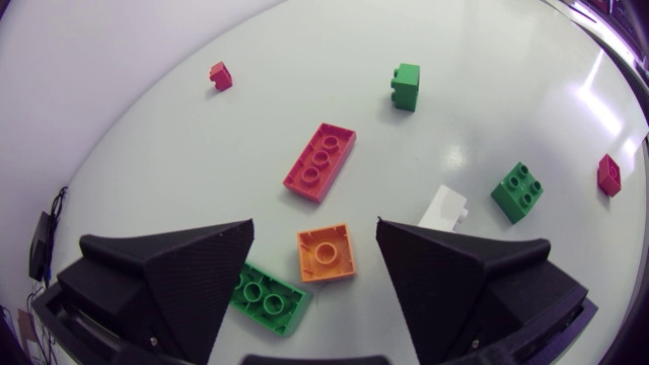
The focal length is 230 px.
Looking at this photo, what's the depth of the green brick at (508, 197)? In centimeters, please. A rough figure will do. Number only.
11

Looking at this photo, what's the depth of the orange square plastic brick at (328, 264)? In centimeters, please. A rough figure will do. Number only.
12

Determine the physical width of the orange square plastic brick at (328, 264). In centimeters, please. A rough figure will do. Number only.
3

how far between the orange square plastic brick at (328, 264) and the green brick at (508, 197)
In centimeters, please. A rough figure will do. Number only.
13

